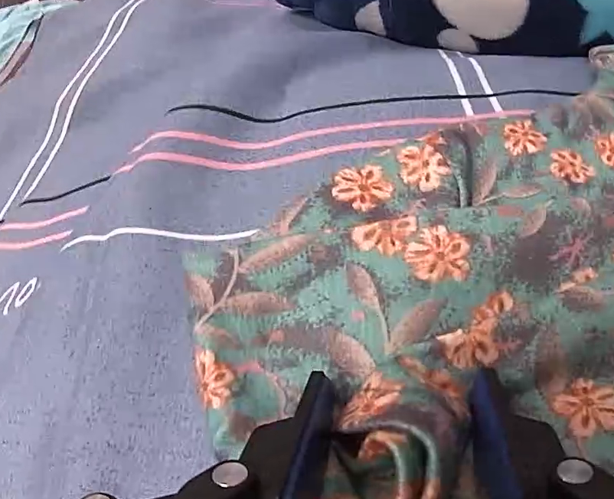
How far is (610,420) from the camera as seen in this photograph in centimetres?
9.4

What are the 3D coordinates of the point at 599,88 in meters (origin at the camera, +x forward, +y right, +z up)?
(0.172, 0.127, 0.075)

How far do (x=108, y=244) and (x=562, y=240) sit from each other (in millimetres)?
164

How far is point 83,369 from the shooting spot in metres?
0.145

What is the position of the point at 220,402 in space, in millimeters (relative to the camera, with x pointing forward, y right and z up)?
(119, -24, -40)

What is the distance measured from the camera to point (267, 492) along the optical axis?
0.253 ft

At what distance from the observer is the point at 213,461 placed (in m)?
0.117

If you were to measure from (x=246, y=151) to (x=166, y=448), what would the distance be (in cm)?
12.7

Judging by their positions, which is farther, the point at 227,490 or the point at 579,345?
the point at 579,345

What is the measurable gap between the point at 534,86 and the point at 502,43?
73 millimetres

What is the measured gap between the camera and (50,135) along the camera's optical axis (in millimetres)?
315

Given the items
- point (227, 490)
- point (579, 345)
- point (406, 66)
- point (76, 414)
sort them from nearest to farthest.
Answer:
point (227, 490) → point (579, 345) → point (76, 414) → point (406, 66)

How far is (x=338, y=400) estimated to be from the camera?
0.369ft

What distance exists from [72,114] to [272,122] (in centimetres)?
20.5

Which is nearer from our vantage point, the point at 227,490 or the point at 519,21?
the point at 227,490

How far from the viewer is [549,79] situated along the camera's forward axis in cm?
20.8

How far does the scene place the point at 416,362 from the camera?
112 millimetres

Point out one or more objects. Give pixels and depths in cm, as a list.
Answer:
- blue bedspread (90, 350): 14.9 cm
